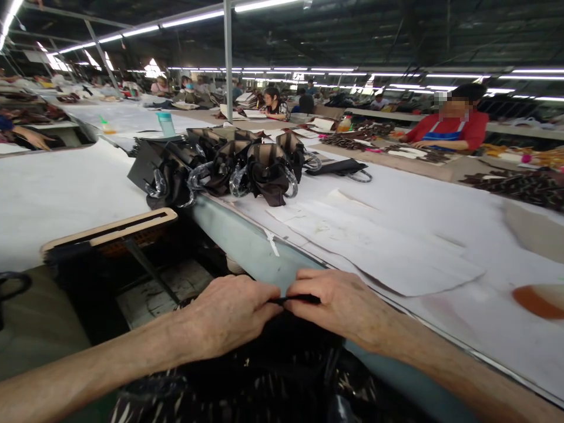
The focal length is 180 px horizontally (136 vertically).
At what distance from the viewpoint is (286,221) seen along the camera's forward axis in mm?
513

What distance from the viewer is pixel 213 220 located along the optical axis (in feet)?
1.816

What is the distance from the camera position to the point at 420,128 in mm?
1604

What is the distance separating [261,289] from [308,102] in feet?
18.996

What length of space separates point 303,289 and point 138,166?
2.197ft

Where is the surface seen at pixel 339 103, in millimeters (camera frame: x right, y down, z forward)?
(1375, -3496, 4410)

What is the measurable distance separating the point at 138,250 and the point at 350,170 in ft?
2.855

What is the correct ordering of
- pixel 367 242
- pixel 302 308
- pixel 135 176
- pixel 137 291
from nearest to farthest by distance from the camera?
pixel 302 308 → pixel 367 242 → pixel 135 176 → pixel 137 291

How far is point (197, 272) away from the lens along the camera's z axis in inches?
39.52

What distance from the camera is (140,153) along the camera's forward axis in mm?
528

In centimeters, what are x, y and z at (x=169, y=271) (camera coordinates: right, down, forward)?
(-58.6, 41.3, 90.3)

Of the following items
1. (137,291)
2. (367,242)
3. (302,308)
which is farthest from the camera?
(137,291)

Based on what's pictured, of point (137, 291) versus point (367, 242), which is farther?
point (137, 291)

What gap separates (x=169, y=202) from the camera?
49.9 cm

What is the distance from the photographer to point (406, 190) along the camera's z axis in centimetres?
79.2

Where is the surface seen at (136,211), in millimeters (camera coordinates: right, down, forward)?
(-432, -2, 492)

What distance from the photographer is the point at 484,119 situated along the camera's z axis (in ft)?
4.551

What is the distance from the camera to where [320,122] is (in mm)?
2026

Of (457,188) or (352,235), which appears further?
(457,188)

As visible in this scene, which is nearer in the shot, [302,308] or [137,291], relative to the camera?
[302,308]

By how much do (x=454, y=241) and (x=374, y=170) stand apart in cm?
53.4

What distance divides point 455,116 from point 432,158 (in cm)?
52.0

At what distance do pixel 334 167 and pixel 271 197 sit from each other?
1.348 feet
